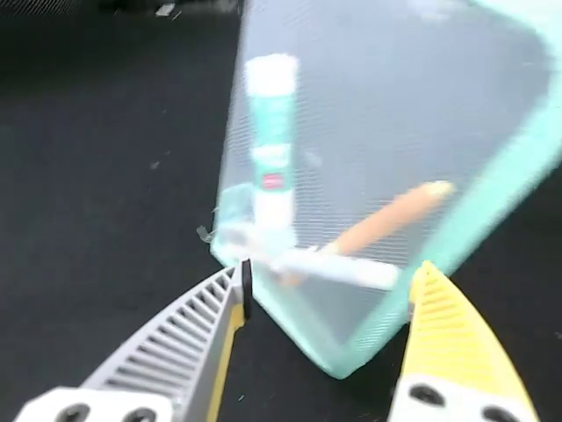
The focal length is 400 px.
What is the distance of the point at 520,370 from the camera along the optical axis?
0.263 m

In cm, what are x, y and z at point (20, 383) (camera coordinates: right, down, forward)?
(-14.3, 10.1, 22.6)

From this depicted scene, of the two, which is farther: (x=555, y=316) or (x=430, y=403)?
(x=555, y=316)

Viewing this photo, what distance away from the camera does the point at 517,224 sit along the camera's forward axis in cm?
32.6

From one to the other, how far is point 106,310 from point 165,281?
3.9 cm

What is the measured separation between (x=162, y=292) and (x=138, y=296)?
0.051 feet

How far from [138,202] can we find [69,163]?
2.56 inches

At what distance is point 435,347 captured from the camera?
92mm

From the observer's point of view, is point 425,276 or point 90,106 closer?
point 425,276

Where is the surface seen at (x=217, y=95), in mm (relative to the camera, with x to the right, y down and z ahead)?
(-50, -102, 367)

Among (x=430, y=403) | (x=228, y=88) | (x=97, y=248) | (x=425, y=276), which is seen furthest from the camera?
(x=228, y=88)

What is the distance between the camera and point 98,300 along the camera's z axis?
0.257 m

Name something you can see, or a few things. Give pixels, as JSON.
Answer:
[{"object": "white pen", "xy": [338, 268]}, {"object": "orange pencil", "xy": [391, 219]}, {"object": "glue stick", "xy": [270, 141]}]

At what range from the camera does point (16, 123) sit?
32.5 cm

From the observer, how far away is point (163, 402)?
0.073 metres

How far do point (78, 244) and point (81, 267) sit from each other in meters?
0.018

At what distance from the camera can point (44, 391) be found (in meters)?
0.226

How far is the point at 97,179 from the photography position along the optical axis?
0.305 metres
